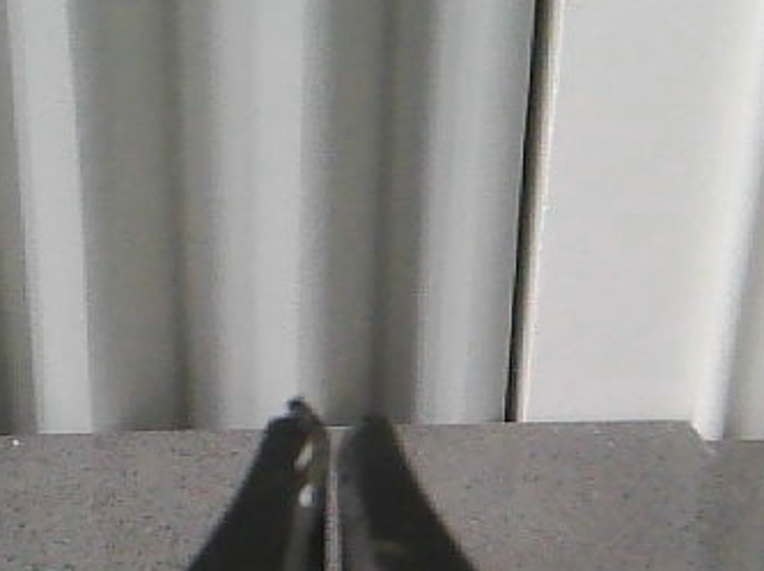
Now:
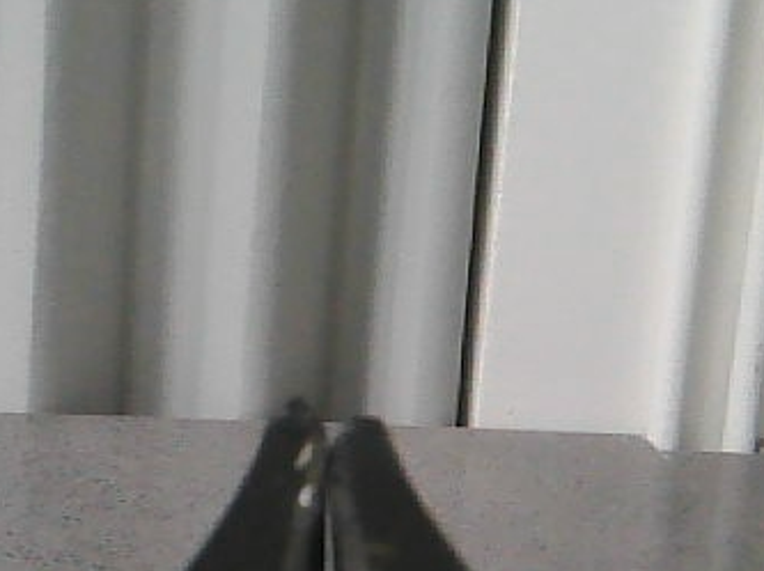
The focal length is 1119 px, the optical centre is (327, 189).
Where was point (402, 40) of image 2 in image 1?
[442, 52]
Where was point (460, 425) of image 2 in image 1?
[508, 420]
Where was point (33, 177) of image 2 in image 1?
[78, 214]
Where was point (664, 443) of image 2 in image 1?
[709, 431]
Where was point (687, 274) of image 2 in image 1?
[736, 274]
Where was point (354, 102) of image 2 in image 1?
[394, 114]
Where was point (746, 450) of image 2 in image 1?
out of view
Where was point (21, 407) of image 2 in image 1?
[87, 426]
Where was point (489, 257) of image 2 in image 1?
[536, 264]
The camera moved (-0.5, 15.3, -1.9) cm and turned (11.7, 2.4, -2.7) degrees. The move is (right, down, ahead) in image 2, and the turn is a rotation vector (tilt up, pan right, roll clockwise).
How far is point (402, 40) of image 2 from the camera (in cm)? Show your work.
In image 1: (442, 52)
Lens distortion: small
With the camera's turn undone = (442, 52) rotated by (-11.7, -2.4, 2.7) degrees = (395, 286)
Disparity in y = 286 − 40 = 246 px
Pixels from centre = 286 − 189 = 97 px
Depth = (focal length × move down − pixels from centre × move ahead) ÷ disparity = (1119 × 15.3 − 97 × (-1.9)) ÷ 246 = (17120.7 − (-184.3)) ÷ 246 = 17305 ÷ 246 = 70.3 cm
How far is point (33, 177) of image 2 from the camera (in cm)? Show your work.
In image 1: (78, 214)
Lens distortion: small
With the camera's turn undone = (78, 214) rotated by (-11.7, -2.4, 2.7) degrees = (15, 435)
Disparity in y = 435 − 177 = 258 px
Pixels from centre = 435 − 189 = 246 px
Depth = (focal length × move down − pixels from centre × move ahead) ÷ disparity = (1119 × 15.3 − 246 × (-1.9)) ÷ 258 = (17120.7 − (-467.4)) ÷ 258 = 17588.1 ÷ 258 = 68.2 cm
